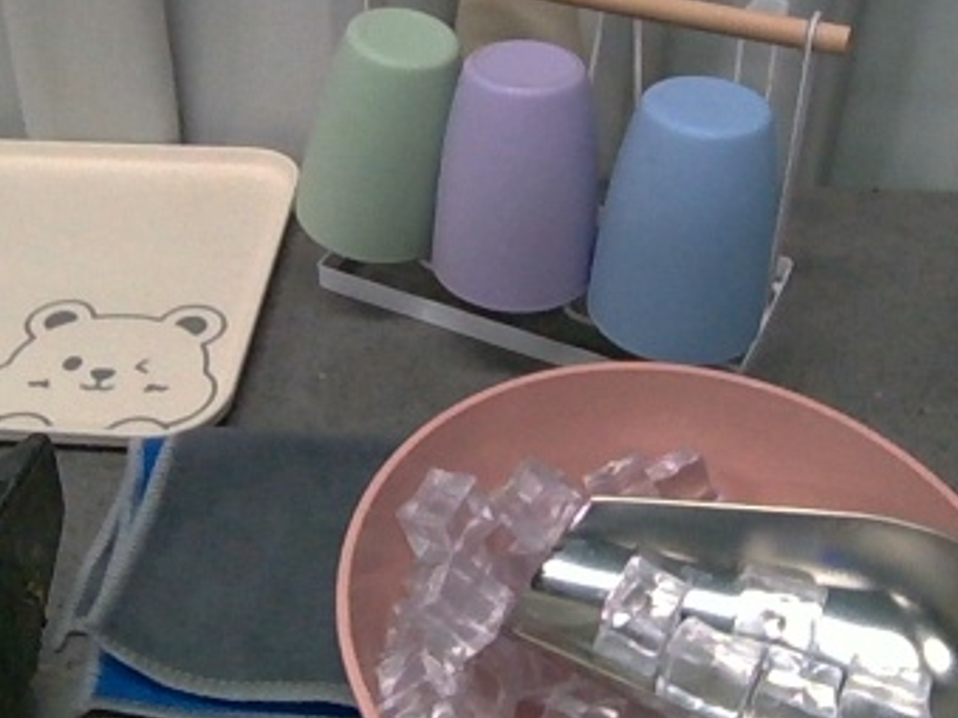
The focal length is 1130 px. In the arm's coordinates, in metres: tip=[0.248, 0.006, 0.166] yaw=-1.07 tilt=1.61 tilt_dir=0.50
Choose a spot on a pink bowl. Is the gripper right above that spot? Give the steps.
Pink bowl: at (419, 527)
Spot straight below the gripper: below the image
Offset right in the image ~ -0.011 m
Offset up in the image ~ 0.197 m
Image right, in the arm's axes = (cos(yaw), sin(yaw)) = (cos(-1.07), sin(-1.07)) = (0.480, -0.877)
Image up, in the arm's axes = (-sin(yaw), cos(yaw)) = (0.877, 0.480)
Move = offset right * image right + offset up * image up = -0.011 * (0.480, -0.877) + 0.197 * (0.877, 0.480) = (0.167, 0.104) m
Goal = tip + move = (0.248, 0.006) + (0.167, 0.104) = (0.415, 0.110) m
Length of the move = sqrt(0.167**2 + 0.104**2) = 0.197 m
Lined up (within 0.02 m)? 0.197 >= 0.02, so no
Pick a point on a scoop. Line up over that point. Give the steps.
Scoop: at (747, 611)
Spot straight below the gripper: below the image
Offset right in the image ~ 0.085 m
Offset up in the image ~ 0.157 m
Image right, in the arm's axes = (cos(yaw), sin(yaw)) = (cos(-1.07), sin(-1.07)) = (0.480, -0.877)
Image up, in the arm's axes = (-sin(yaw), cos(yaw)) = (0.877, 0.480)
Move = offset right * image right + offset up * image up = 0.085 * (0.480, -0.877) + 0.157 * (0.877, 0.480) = (0.178, 0.001) m
Goal = tip + move = (0.248, 0.006) + (0.178, 0.001) = (0.426, 0.007) m
Length of the move = sqrt(0.178**2 + 0.001**2) = 0.178 m
Lined up to begin with (within 0.02 m)? 0.178 >= 0.02, so no
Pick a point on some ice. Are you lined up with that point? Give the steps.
Ice: at (479, 640)
Spot straight below the gripper: below the image
Offset right in the image ~ 0.007 m
Offset up in the image ~ 0.163 m
Image right, in the arm's axes = (cos(yaw), sin(yaw)) = (cos(-1.07), sin(-1.07)) = (0.480, -0.877)
Image up, in the arm's axes = (-sin(yaw), cos(yaw)) = (0.877, 0.480)
Move = offset right * image right + offset up * image up = 0.007 * (0.480, -0.877) + 0.163 * (0.877, 0.480) = (0.146, 0.072) m
Goal = tip + move = (0.248, 0.006) + (0.146, 0.072) = (0.394, 0.078) m
Length of the move = sqrt(0.146**2 + 0.072**2) = 0.163 m
Lined up (within 0.02 m)? 0.163 >= 0.02, so no
